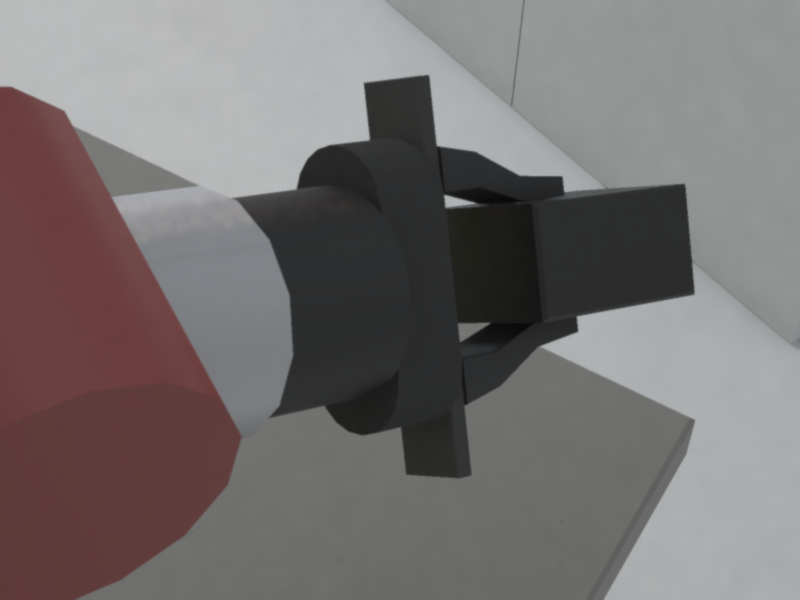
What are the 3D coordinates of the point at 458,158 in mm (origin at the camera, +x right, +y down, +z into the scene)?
(17, -42, 661)

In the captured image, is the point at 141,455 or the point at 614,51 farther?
the point at 614,51

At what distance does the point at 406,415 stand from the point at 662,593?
1.222 m

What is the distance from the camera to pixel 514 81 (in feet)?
6.881

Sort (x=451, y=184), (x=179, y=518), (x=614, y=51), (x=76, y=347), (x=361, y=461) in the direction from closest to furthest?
(x=76, y=347)
(x=179, y=518)
(x=451, y=184)
(x=361, y=461)
(x=614, y=51)

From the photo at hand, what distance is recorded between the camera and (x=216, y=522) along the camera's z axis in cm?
83.7

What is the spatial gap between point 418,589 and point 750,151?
110.3 cm

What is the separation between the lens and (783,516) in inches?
73.85

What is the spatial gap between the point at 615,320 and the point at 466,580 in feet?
3.858

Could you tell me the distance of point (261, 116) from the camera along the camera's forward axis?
211.0 centimetres

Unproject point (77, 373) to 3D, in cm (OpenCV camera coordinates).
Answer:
(-7.4, 1.7, 50.8)

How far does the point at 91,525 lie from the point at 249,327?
0.067 metres

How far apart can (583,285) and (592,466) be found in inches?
7.57

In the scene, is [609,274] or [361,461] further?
[361,461]

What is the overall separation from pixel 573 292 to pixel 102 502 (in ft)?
0.618

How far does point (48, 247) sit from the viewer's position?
53.2cm

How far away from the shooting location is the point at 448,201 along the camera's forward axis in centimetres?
205.8

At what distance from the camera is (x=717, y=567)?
6.053 feet

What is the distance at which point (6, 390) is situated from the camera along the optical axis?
0.504 m

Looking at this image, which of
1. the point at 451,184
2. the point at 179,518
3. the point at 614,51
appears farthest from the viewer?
the point at 614,51

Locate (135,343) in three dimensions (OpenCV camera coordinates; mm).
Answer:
(-62, 10, 522)

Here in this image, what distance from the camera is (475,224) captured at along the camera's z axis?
68.4 centimetres
